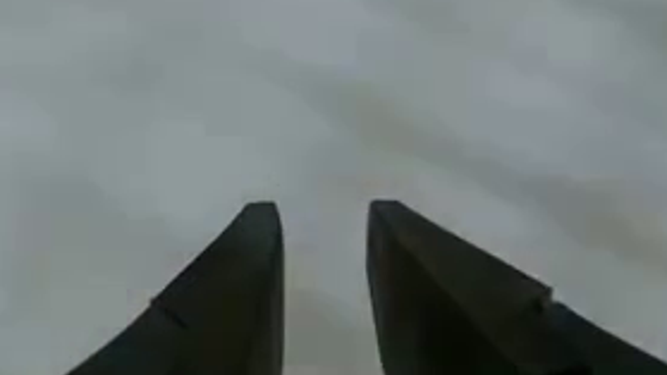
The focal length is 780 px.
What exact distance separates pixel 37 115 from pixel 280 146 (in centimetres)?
6.8

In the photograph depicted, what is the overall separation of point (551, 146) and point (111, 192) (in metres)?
0.118

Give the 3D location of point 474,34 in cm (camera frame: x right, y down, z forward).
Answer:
(4.0, -4.4, 22.4)

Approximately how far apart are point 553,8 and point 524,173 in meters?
0.053

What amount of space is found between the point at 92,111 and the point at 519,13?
0.125 m

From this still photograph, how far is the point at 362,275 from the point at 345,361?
0.021 metres

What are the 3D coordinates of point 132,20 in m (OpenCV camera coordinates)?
(-0.058, -0.048, 0.216)

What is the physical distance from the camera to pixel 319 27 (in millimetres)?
220

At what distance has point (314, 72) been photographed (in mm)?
216

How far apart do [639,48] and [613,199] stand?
0.154ft

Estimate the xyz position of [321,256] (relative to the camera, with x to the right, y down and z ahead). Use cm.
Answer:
(-0.4, 1.7, 20.0)

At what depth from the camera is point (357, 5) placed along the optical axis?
8.81 inches

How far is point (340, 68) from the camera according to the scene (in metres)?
0.217

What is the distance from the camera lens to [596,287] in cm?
20.4

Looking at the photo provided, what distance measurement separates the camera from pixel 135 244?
19.6 cm

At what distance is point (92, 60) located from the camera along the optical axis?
211 millimetres

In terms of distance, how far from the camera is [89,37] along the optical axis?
0.701ft

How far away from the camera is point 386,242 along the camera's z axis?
0.097 meters
